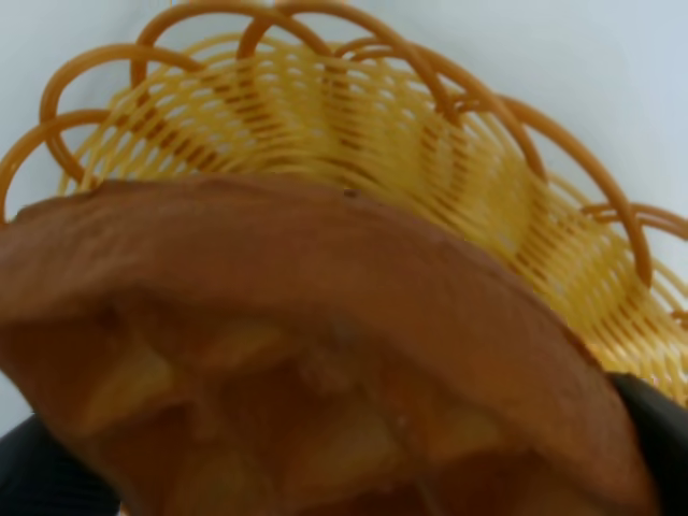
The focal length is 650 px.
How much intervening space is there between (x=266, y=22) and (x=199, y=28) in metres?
0.018

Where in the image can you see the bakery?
(302, 324)

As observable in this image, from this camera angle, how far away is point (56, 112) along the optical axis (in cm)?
17.6

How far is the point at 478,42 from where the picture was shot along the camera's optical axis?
0.162 metres

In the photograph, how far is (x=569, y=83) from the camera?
16.0 centimetres

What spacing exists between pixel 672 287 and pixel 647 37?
6.0 cm

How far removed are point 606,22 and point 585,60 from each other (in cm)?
1.0

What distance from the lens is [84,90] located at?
0.575 ft

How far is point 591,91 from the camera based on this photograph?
0.522 feet

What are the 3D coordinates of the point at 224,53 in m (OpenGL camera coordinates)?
(-0.031, 0.052, -0.166)

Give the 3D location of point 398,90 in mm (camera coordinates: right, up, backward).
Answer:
(12, 40, -157)

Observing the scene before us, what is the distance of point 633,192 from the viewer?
0.157 meters

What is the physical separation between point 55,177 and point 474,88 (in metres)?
0.112

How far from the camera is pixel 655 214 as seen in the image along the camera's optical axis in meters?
0.155

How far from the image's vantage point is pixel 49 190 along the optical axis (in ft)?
0.582
